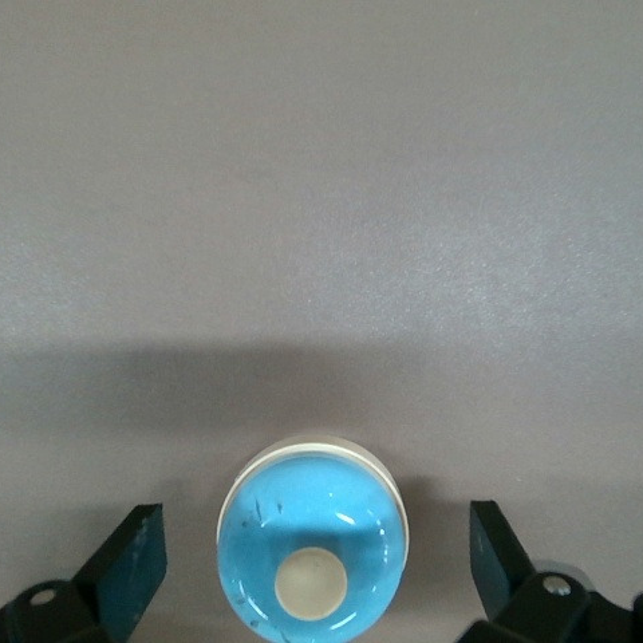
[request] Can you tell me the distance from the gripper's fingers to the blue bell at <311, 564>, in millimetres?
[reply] 22 mm
